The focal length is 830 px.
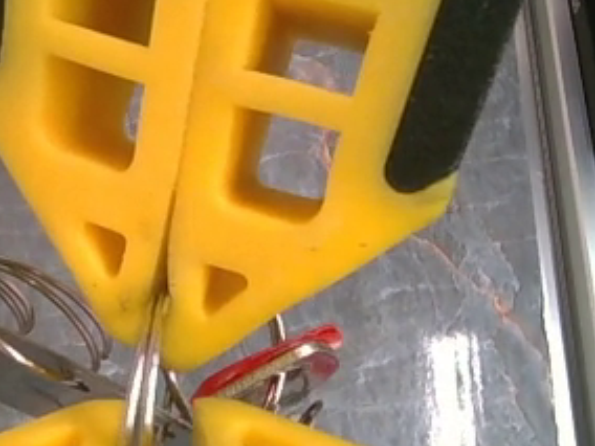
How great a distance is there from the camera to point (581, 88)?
35.8 cm

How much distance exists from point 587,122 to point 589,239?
53mm

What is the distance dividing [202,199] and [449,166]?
0.02 m

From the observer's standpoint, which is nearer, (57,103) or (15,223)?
(57,103)

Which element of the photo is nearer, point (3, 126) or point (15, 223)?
point (3, 126)

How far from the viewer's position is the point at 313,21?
0.250ft

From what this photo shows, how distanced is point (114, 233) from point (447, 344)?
222mm

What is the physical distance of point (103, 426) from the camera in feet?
0.27

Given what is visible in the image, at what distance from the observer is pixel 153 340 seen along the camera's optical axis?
0.289 ft

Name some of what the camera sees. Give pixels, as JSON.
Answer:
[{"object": "keyring", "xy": [143, 407]}]

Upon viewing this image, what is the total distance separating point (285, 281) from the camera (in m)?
0.08

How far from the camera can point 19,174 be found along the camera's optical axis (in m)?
0.08

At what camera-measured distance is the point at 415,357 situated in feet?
0.95

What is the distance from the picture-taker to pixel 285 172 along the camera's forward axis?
0.31m

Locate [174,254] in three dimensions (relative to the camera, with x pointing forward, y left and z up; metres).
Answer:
(0.084, 0.013, -0.003)

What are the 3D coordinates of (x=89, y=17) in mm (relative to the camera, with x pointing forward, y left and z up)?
(79, 21, 20)

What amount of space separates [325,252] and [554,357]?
24.1 centimetres

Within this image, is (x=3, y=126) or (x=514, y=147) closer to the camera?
(x=3, y=126)
